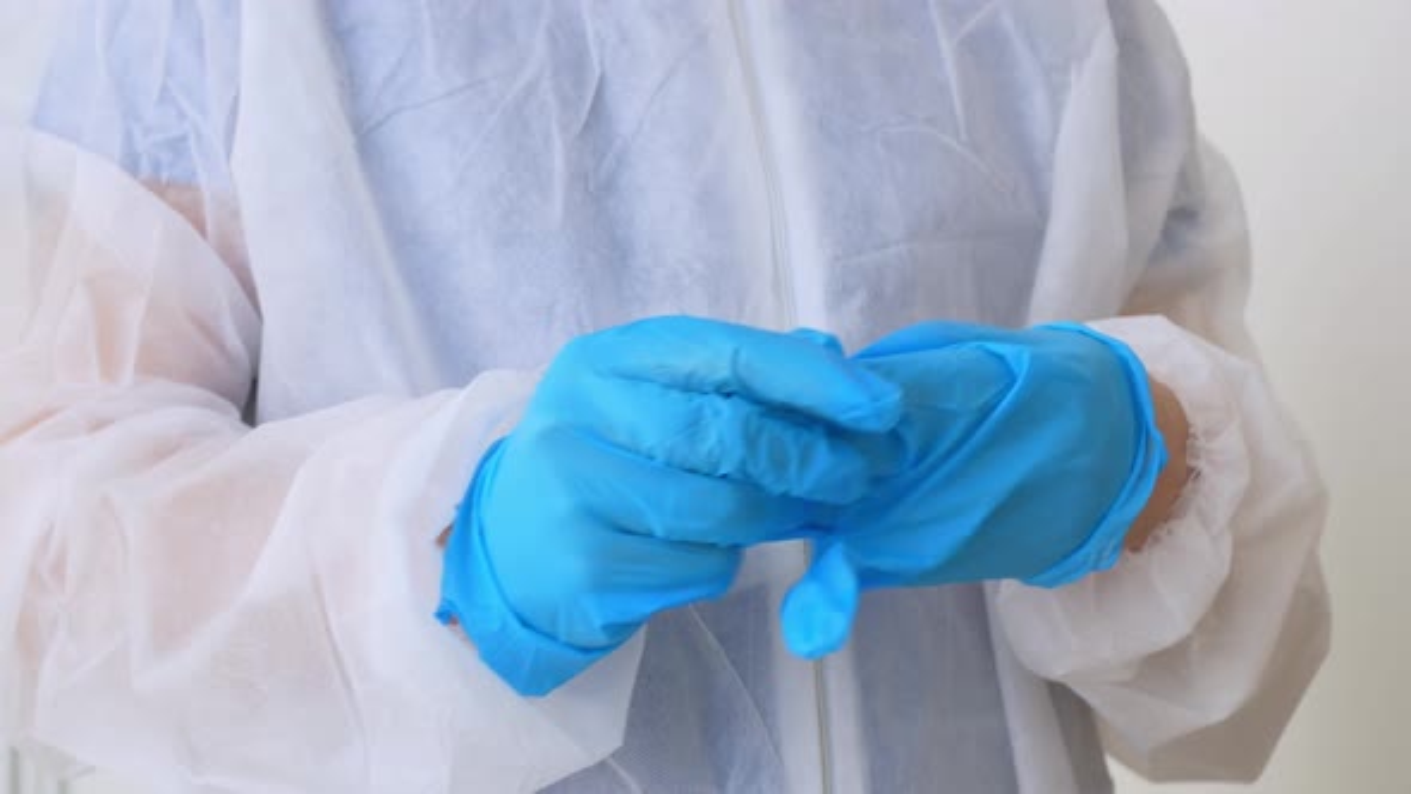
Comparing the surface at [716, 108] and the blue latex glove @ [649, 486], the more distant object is the surface at [716, 108].
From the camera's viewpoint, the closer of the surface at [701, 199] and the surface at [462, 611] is the surface at [462, 611].
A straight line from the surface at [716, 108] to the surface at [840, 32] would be 6.9 cm long.
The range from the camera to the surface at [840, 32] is 91.2 cm.
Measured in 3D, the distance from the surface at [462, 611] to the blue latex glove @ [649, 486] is 8.2 cm.
